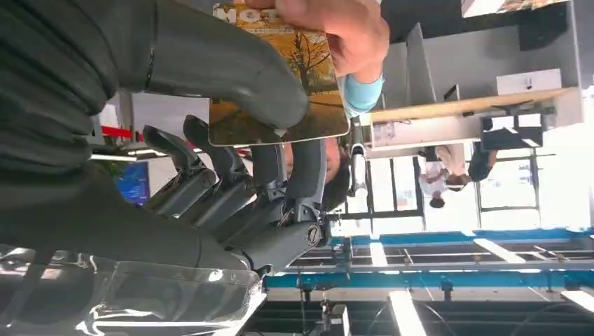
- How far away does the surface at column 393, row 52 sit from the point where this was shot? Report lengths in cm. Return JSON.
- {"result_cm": 299.3}
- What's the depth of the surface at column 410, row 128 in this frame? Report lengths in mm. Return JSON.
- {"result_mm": 2947}
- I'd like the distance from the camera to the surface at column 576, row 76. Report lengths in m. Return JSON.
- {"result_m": 2.353}
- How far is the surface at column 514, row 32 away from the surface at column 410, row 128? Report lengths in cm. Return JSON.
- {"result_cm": 128.1}
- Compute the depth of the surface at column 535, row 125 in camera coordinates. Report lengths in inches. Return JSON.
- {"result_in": 104.6}
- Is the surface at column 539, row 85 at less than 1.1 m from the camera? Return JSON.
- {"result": false}
